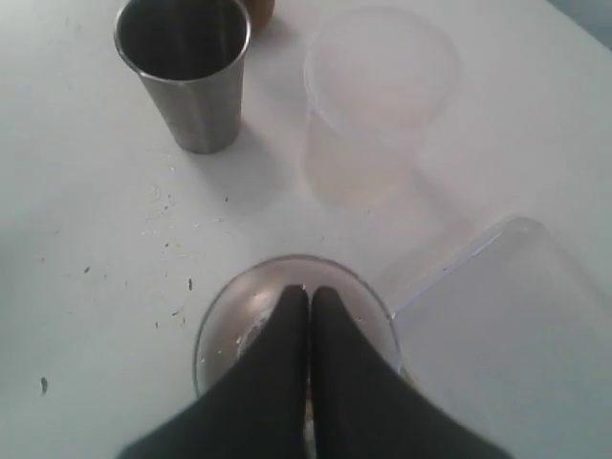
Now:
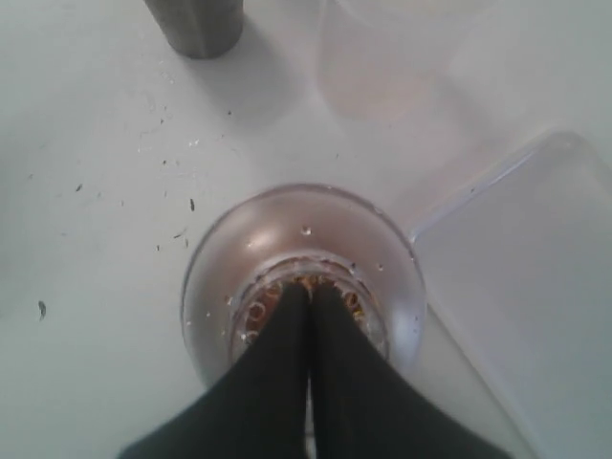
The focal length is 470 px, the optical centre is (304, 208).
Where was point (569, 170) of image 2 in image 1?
[531, 251]
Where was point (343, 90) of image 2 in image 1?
[328, 180]
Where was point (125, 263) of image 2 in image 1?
[126, 339]
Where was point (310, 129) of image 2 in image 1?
[299, 214]
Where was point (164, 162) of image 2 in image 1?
[167, 244]
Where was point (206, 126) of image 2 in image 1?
[205, 212]
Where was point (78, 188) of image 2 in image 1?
[86, 271]
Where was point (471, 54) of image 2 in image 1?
[439, 150]
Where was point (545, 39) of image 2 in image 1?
[502, 138]
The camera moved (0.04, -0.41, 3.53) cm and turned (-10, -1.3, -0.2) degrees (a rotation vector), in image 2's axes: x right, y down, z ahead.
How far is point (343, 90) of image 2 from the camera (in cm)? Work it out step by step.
Match in image 1: (328, 180)
Lens distortion: small
With the camera's turn undone = (328, 180) rotated by (10, 1.3, 0.2) degrees = (340, 96)
Disparity in y = 96 - 90 = 6 px, too small to triangulate
Depth by eye ≈ 33.9 cm
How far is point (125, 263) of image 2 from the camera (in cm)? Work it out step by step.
Match in image 1: (126, 339)
Lens distortion: small
With the camera's turn undone = (126, 339) rotated by (10, 1.3, 0.2) degrees = (143, 253)
Disparity in x = 143 - 125 = 18 px
Pixels from centre = 143 - 304 = -161 px
Depth = (focal length × move right - pixels from centre × move ahead) / disparity = (470 × 0.04 - (-161) × 3.53) / 18 = (18.8 - (-568.33)) / 18 = 587.13 / 18 = 32.6 cm
